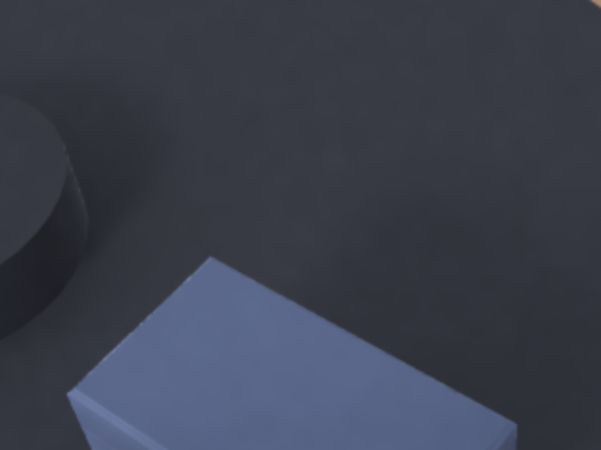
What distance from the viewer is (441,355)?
228mm

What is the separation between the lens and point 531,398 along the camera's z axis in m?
0.219

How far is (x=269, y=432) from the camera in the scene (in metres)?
0.168

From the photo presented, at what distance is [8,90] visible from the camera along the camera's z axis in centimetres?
30.2

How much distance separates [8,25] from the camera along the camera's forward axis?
12.66 inches

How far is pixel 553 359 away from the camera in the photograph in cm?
22.5

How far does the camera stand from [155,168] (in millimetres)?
275
